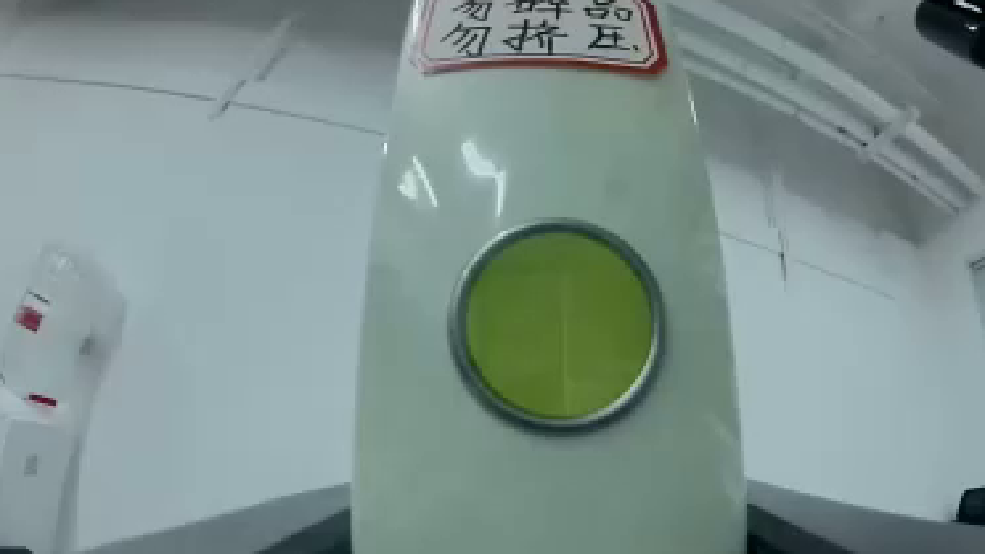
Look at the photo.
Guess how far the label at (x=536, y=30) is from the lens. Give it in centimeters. Approximately 10 centimeters.
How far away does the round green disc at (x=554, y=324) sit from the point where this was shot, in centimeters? 8 centimeters or so.
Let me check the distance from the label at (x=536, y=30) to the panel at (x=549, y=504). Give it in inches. ~5 inches
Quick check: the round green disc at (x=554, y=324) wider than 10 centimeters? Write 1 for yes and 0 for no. 0
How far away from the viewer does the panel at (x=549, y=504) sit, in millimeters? 67 millimeters.
